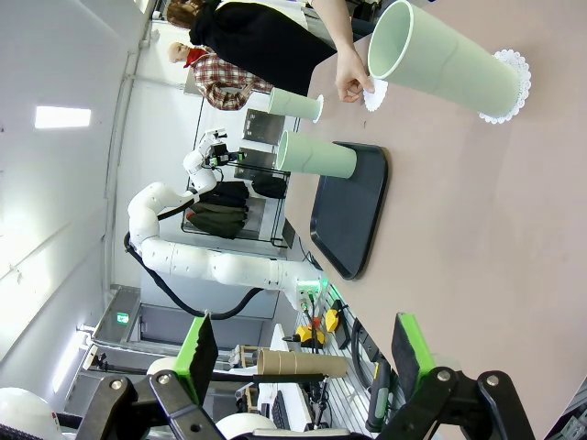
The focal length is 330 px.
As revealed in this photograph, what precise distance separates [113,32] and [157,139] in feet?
5.260

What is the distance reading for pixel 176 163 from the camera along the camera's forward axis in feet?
13.914

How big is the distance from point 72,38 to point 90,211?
2.016 m

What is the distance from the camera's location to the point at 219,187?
428.8 centimetres

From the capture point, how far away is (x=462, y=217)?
0.372 metres

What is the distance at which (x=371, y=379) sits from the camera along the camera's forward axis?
76.2 centimetres

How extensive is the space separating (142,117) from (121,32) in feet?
4.027

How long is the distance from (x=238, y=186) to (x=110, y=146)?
180.4cm

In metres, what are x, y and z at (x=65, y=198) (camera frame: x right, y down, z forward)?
(-2.337, -0.342, 2.805)

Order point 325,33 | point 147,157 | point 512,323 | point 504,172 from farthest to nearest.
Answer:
point 147,157 > point 325,33 > point 504,172 > point 512,323

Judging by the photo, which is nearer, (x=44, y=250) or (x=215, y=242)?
(x=44, y=250)

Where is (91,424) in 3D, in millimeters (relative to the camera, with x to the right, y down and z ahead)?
(-58, 55, 70)

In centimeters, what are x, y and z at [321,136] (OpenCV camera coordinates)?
(7.8, -28.7, 96.7)

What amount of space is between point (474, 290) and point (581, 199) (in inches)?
6.40

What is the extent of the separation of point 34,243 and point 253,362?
2.711m

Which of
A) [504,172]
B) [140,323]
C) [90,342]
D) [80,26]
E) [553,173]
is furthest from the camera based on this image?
[140,323]

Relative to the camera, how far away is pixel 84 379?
281.2 cm

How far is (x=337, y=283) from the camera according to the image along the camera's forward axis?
70.6 centimetres

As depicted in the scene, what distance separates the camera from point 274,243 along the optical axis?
494.6 centimetres

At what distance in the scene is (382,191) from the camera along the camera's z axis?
56.1 centimetres

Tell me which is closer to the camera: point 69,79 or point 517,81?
point 517,81

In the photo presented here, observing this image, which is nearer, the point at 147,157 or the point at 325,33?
the point at 325,33

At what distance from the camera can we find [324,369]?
88.1 centimetres
